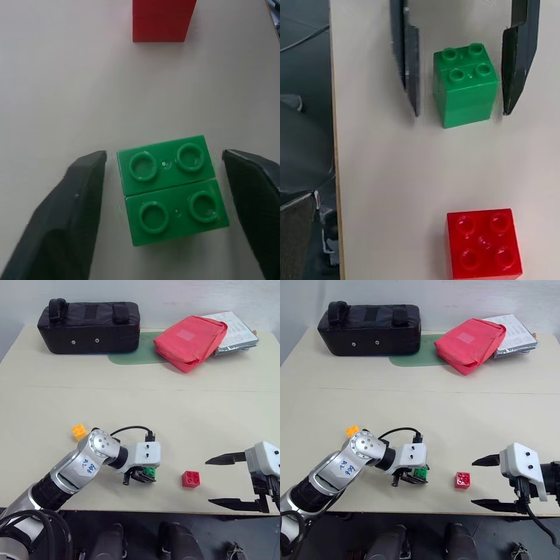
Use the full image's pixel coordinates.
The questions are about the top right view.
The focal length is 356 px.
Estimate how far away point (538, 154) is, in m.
0.22
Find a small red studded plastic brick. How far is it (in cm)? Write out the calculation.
Pixel: (483, 248)
Edges: (448, 251), (518, 246)
Apparent size = sqrt((518 - 448)**2 + (251 - 246)**2) = 70 px
Physical size ~ 3.1 cm
Distance from the camera = focal length * physical size / apparent size = 356 * 3.1 / 70 = 15.8 cm
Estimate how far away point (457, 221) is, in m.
0.16
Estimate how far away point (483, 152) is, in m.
0.22
